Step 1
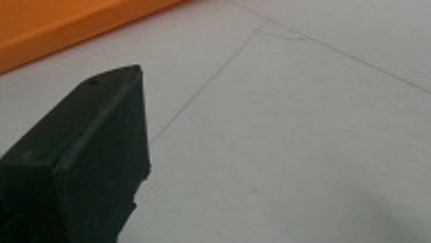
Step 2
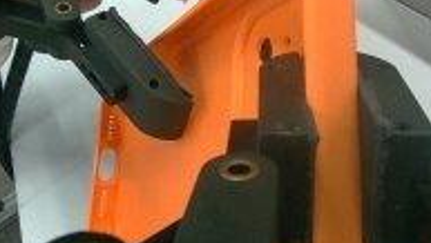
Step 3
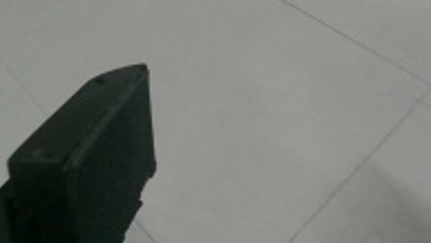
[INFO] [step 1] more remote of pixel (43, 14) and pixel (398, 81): pixel (43, 14)
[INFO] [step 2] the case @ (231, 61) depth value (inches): 6.5
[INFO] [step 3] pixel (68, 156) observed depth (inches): 2.8
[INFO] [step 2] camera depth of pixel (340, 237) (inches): 3.2
